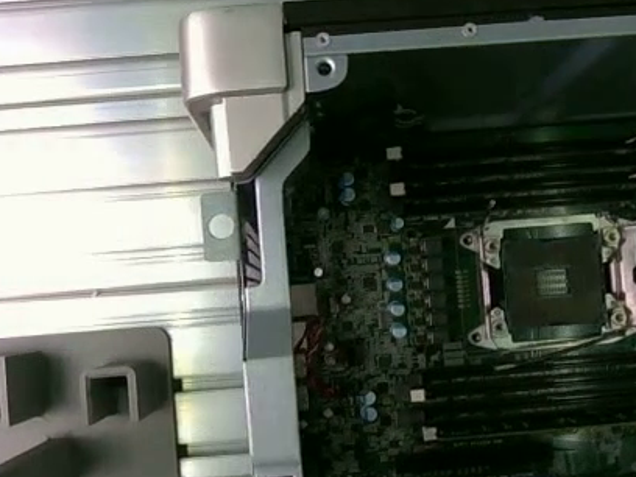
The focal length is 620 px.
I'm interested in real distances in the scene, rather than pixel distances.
Euclidean distance the point at (245,242) to the point at (437,49): 9 cm
dist the point at (480,11) to the point at (183,134): 21 cm
the point at (416,384) z-depth: 33 cm
closer to viewer the point at (183,134) vs the point at (480,11): the point at (480,11)
